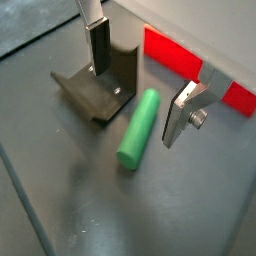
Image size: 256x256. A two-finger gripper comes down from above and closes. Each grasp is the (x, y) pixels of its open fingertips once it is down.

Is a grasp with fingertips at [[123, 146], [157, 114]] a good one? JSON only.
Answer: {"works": false, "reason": "too_narrow"}

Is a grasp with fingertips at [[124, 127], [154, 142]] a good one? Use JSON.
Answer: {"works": true}

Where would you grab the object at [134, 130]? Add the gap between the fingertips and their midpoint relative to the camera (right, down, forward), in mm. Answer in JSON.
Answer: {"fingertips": [[125, 124], [155, 139]], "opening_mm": 52, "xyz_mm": [24, 4, 249]}

